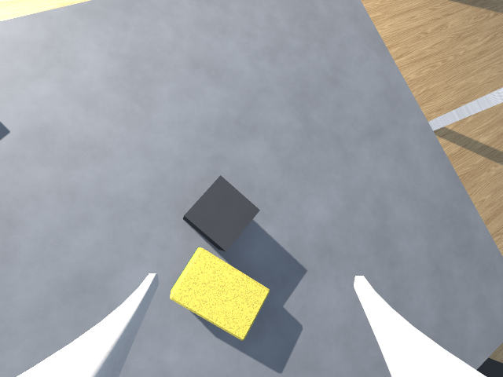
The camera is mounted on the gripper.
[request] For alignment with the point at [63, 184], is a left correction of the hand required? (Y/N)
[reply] Y.
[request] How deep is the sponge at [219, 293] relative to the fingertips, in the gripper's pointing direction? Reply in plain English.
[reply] 147 mm forward.
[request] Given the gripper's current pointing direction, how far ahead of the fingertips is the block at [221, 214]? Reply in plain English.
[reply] 176 mm.
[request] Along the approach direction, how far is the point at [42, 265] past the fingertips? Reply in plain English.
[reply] Close to 154 mm.
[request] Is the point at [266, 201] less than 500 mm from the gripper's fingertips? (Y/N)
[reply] Y.
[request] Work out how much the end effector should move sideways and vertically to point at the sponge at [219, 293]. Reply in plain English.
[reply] That's 36 mm to the left and 142 mm down.
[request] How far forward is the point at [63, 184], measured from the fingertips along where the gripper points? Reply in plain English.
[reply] About 201 mm along the axis.
